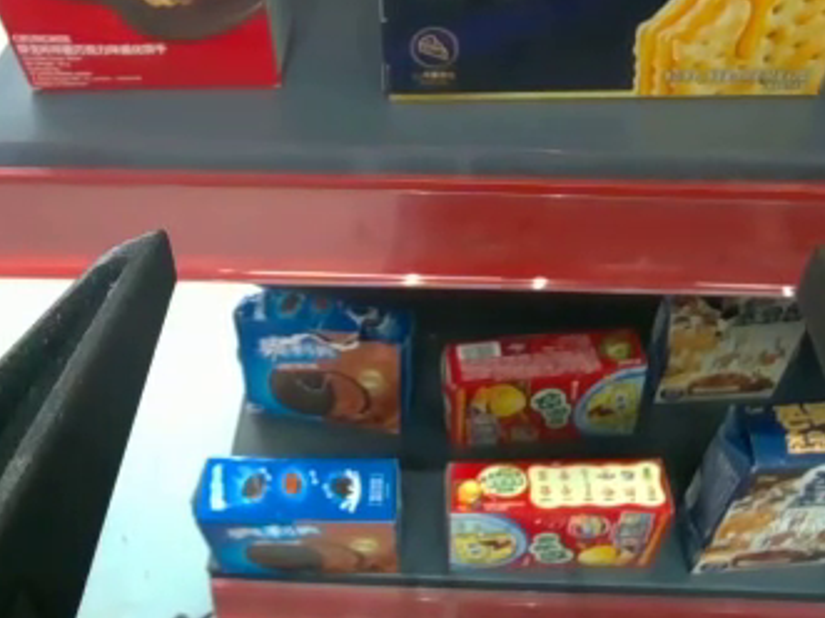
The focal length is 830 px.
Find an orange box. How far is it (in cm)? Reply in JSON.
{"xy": [539, 514], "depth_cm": 55.1}
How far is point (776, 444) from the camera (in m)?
0.488
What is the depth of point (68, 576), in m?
0.092
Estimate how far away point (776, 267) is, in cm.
29.0
